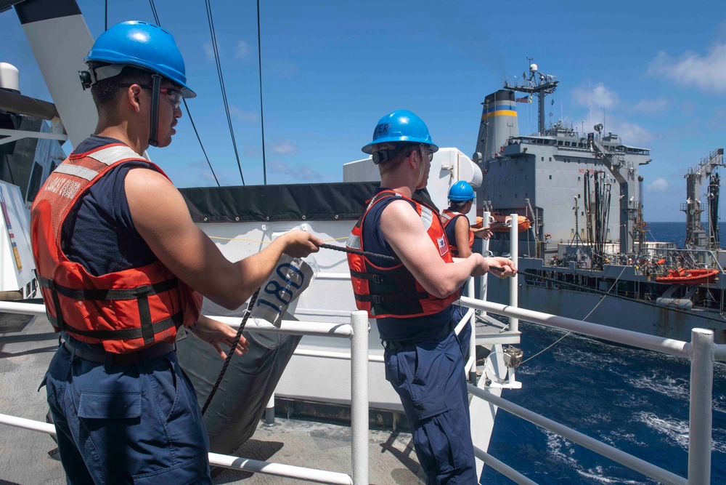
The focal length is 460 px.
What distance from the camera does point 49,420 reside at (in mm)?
2646

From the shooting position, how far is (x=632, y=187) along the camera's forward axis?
112 feet

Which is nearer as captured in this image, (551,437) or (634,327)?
(551,437)

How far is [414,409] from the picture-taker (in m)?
1.91

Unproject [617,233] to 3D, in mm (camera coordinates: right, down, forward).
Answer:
(19414, -665, 35031)

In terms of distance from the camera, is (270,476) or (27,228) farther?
(27,228)

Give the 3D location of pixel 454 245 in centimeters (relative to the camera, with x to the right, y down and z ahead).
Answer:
(89, 3, 444)

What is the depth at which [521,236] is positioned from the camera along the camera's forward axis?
3425cm

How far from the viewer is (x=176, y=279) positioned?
4.15 feet

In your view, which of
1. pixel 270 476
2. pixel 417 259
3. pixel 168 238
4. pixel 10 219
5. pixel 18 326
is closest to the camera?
pixel 168 238

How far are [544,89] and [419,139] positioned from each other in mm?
44415

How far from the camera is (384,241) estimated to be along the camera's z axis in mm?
1981

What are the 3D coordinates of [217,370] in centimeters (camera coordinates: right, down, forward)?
(-89, 78, 282)

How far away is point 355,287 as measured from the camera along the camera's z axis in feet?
7.29

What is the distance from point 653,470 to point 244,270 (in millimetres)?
1583

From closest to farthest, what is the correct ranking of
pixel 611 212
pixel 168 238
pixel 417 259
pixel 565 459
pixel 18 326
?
1. pixel 168 238
2. pixel 417 259
3. pixel 18 326
4. pixel 565 459
5. pixel 611 212

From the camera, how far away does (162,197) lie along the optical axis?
113 cm

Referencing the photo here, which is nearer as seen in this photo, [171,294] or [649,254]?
[171,294]

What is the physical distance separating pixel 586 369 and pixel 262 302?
20.5 metres

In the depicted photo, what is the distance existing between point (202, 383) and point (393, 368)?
4.64 ft

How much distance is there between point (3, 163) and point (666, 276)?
968 inches

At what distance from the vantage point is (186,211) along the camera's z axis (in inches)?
46.1

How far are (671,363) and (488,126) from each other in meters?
24.1
